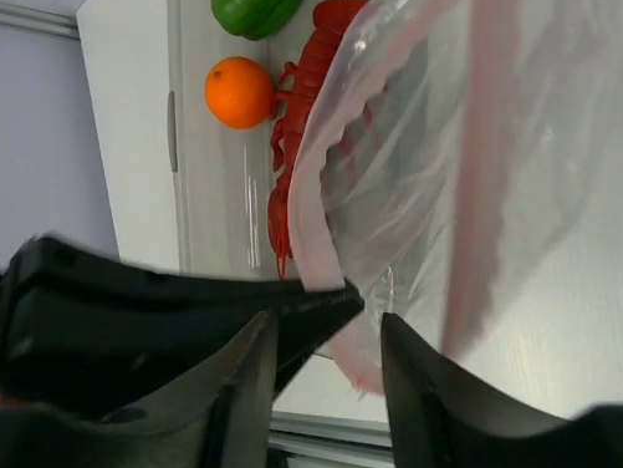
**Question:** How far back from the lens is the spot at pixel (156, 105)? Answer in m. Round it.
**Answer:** 0.75 m.

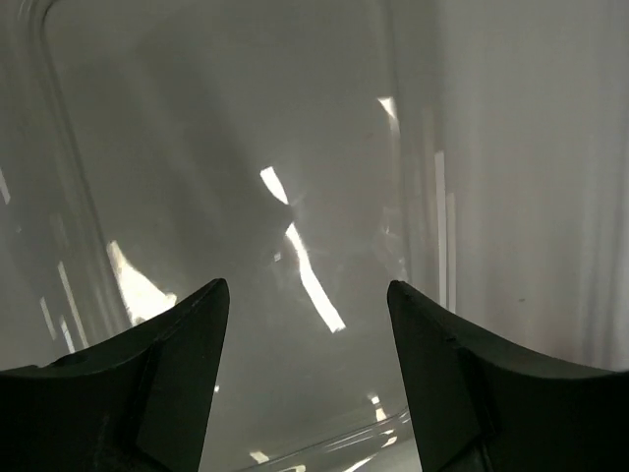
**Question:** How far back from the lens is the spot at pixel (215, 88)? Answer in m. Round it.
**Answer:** 0.21 m.

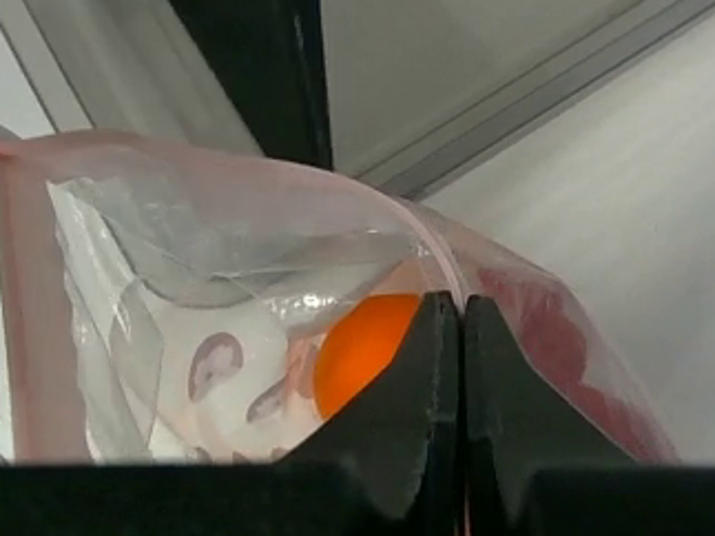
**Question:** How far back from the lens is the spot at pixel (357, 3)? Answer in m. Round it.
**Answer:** 0.50 m.

